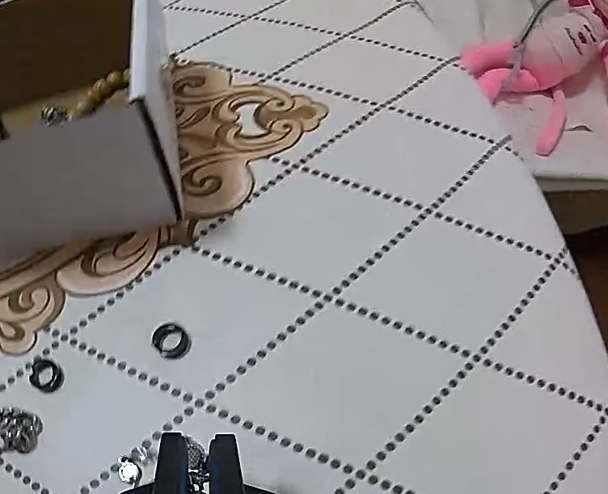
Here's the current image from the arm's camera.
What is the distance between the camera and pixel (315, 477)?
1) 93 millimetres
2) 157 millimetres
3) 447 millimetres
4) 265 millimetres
2
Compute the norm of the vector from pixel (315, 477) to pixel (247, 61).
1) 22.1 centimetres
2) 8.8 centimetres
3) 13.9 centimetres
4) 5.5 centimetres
1
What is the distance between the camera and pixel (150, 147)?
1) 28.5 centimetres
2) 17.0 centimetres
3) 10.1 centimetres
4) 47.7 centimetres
2
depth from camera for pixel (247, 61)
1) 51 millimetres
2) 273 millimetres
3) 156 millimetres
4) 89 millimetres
2
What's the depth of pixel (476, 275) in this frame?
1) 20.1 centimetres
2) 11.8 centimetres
1
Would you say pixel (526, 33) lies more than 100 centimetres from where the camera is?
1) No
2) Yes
1
